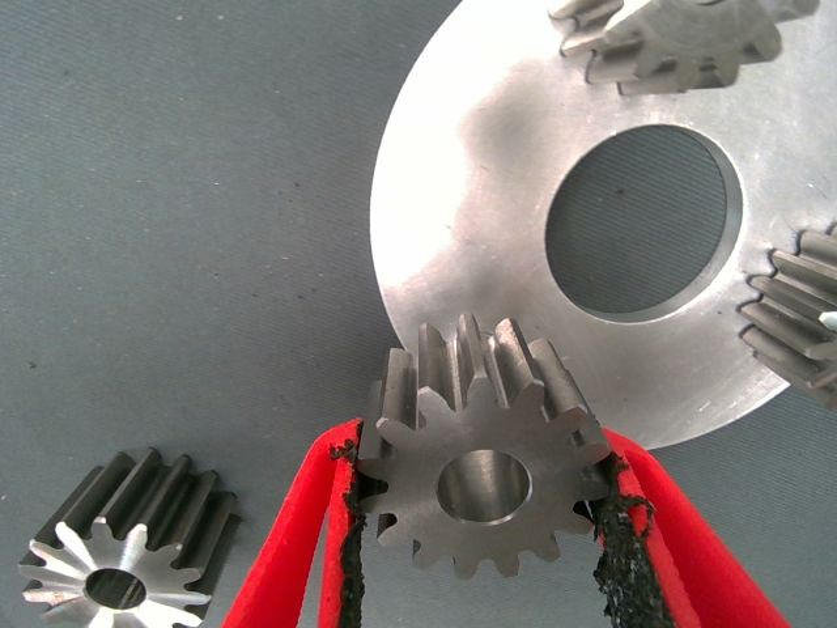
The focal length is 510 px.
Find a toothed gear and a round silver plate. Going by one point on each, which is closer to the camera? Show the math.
Toothed gear: at (484, 441), depth ~ 8.0 cm
Round silver plate: at (495, 117), depth ~ 11.9 cm
Comparison: 8.0 < 11.9
Answer: toothed gear
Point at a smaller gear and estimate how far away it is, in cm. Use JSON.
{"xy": [128, 555], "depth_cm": 13.6}
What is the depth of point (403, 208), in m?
0.126
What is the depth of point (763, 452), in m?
0.170
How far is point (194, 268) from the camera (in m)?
0.137
